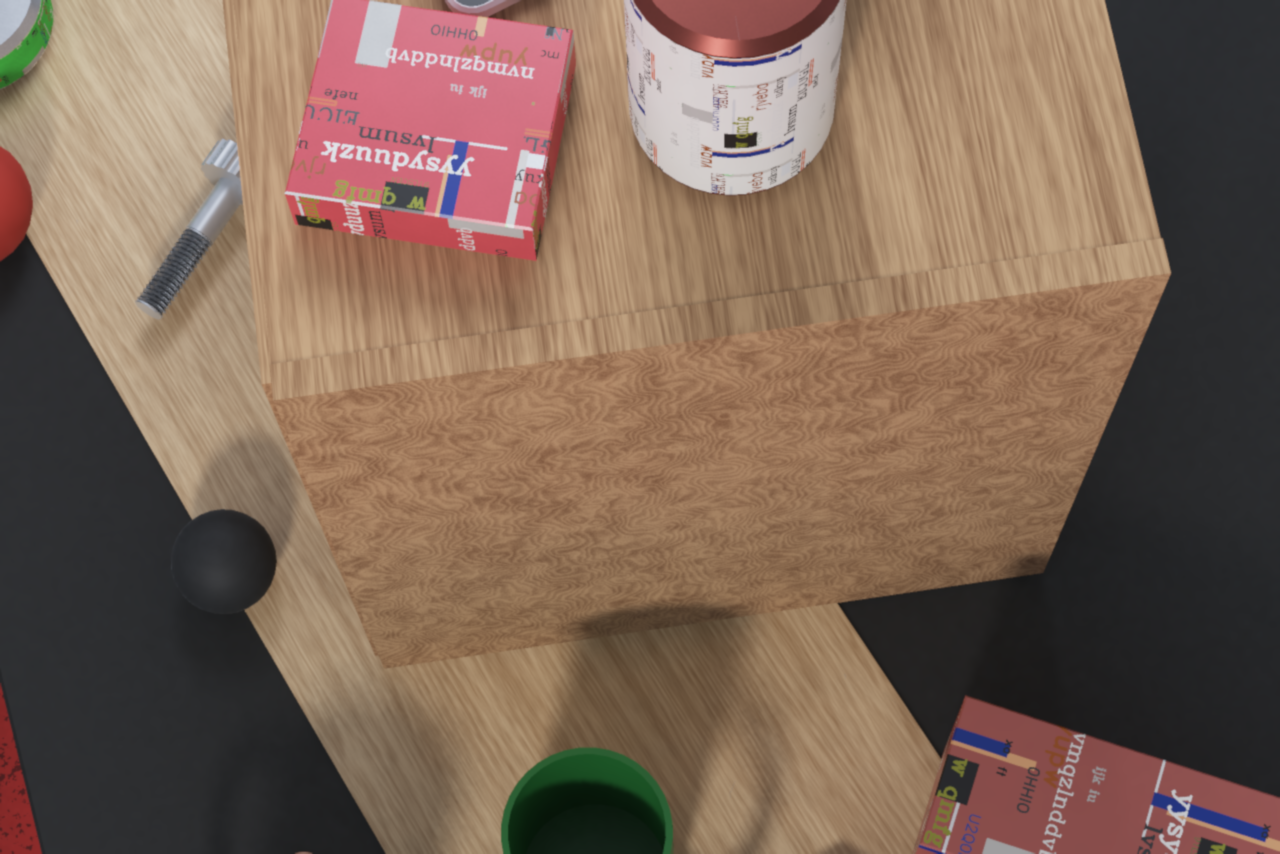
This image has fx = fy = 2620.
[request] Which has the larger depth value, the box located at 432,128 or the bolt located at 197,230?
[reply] bolt
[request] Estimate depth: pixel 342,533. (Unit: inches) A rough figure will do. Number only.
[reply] 41
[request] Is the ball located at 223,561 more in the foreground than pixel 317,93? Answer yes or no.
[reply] no
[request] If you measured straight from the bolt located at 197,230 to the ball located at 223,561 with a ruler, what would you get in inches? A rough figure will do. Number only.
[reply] 7
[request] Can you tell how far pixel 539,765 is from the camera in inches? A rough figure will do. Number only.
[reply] 44
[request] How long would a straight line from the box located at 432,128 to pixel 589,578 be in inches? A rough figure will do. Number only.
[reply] 12
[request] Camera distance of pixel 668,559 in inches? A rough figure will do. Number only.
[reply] 45
